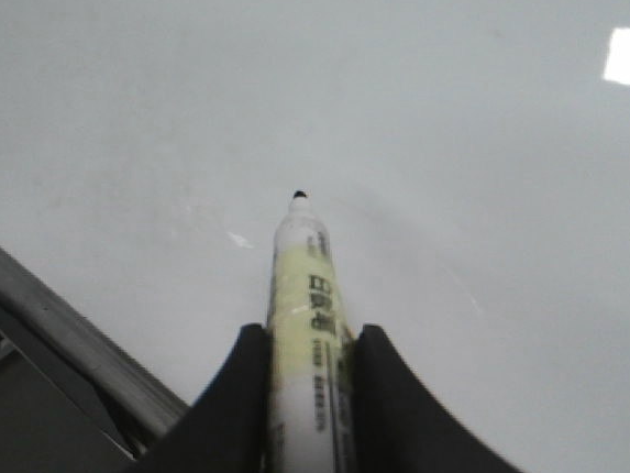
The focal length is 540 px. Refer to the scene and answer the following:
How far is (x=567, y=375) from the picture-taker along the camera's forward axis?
19.1cm

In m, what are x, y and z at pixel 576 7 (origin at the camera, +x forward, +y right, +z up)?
(0.204, 0.100, 0.087)

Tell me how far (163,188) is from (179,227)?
0.024 m

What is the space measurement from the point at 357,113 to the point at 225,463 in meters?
0.191

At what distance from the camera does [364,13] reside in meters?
0.242

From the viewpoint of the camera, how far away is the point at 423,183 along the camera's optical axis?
221 mm

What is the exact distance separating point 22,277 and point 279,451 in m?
0.287

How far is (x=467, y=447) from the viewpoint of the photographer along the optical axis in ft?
0.236

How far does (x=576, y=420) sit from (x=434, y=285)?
6.6 centimetres

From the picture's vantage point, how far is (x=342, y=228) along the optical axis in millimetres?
234

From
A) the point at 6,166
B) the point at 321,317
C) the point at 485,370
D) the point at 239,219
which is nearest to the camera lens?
the point at 321,317

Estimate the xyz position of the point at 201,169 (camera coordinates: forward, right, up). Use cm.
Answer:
(27.0, -5.7, 3.4)

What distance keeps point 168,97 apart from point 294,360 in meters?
0.224

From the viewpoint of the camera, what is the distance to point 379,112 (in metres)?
0.233

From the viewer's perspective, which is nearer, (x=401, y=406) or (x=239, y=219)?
(x=401, y=406)

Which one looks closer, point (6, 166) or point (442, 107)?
point (442, 107)

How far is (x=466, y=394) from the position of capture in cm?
20.4

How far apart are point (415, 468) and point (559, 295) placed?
0.150 metres

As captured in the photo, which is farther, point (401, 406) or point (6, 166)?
point (6, 166)

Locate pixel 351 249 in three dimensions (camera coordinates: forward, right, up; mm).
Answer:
(231, 16, -5)

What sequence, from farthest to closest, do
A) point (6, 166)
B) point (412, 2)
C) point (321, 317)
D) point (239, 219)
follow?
point (6, 166)
point (239, 219)
point (412, 2)
point (321, 317)

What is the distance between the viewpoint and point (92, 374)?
27.5 cm

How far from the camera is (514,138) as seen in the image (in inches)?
8.19
